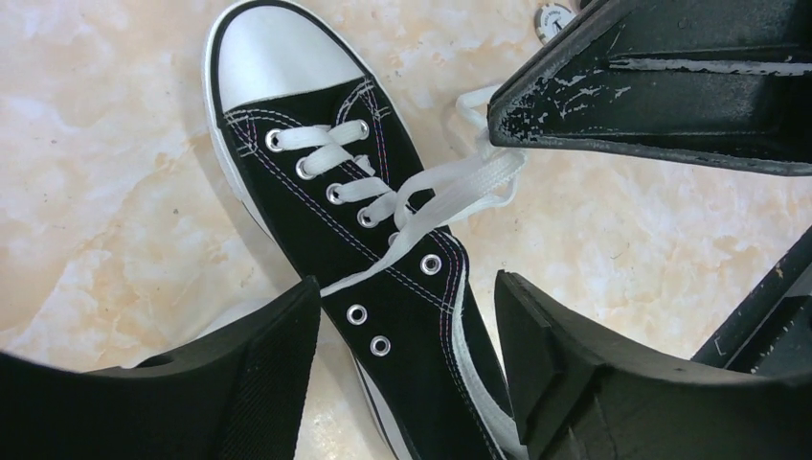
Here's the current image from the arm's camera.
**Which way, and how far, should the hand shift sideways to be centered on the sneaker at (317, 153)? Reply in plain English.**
It's 40 mm to the left.

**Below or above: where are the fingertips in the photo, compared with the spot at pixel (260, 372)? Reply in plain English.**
The fingertips appear above the spot at pixel (260, 372) in the photo.

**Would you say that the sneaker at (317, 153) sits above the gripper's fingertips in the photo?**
Yes.

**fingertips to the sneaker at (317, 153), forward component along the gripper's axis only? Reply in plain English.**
55 mm.

